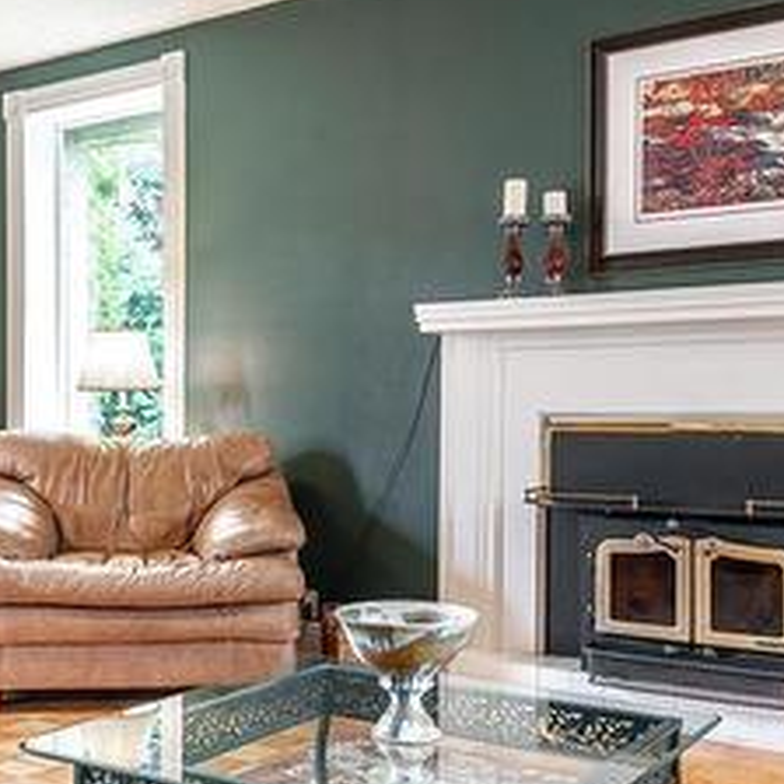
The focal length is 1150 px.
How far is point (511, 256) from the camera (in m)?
3.82
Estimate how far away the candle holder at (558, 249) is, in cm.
372.9
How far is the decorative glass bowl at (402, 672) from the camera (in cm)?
207.0
